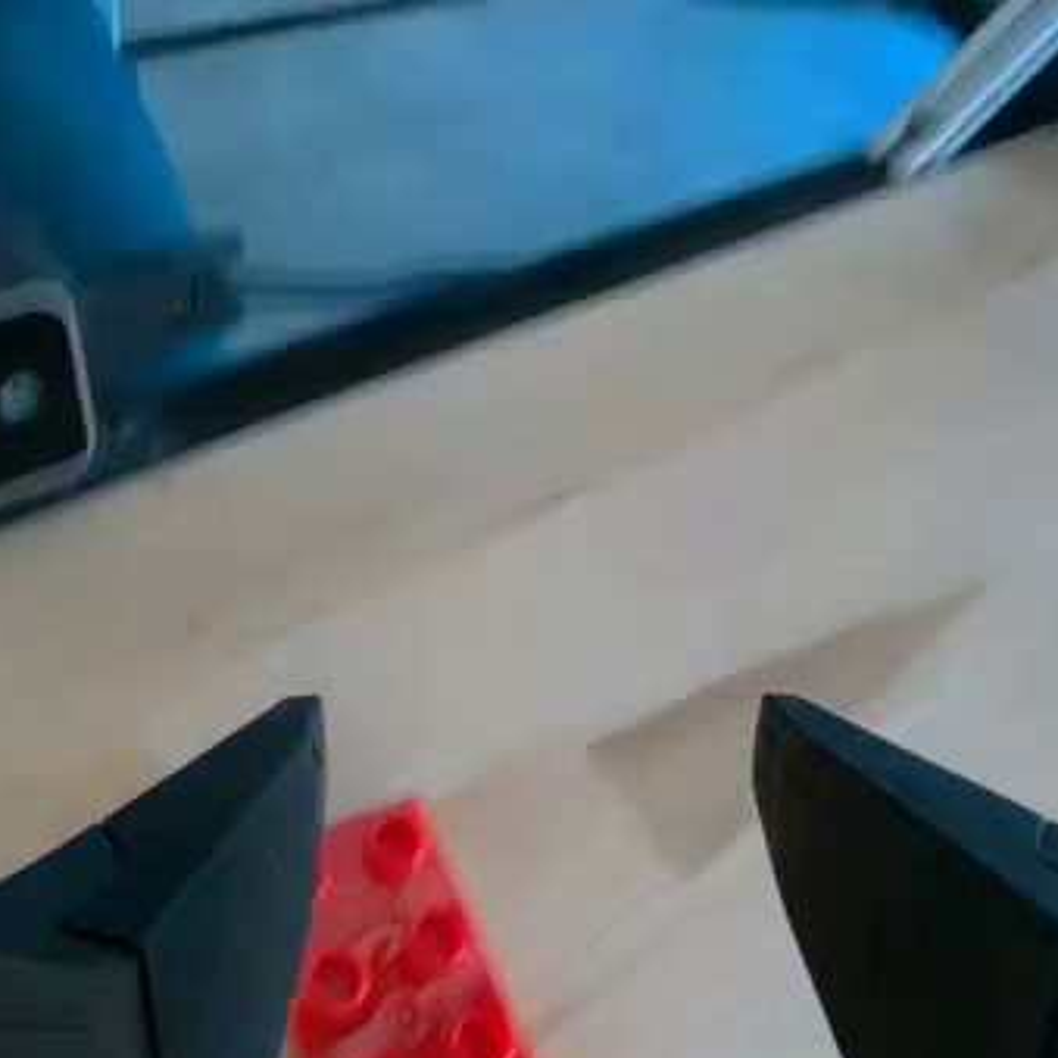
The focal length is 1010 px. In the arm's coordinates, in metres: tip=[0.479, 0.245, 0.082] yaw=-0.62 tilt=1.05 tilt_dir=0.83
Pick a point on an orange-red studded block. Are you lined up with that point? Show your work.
Orange-red studded block: at (407, 1031)
Where the gripper would land if lowered straight down: (446, 921)
Error right in the image ≈ -0.005 m
Error up in the image ≈ -0.016 m
Image right, in the arm's axes = (cos(yaw), sin(yaw)) = (cos(-0.62), sin(-0.62)) = (0.814, -0.581)
Image up, in the arm's axes = (-sin(yaw), cos(yaw)) = (0.581, 0.814)
Move = error right × image right + error up × image up = -0.005 × (0.814, -0.581) + (-0.016) × (0.581, 0.814) = (-0.013, -0.010) m
New position = tip + move = (0.479, 0.245) + (-0.013, -0.010) = (0.466, 0.235) m
Length of the move = √((-0.013)² + (-0.010)²) = 0.016 m
Lined up (within 0.02 m)? 0.016 < 0.02, so yes
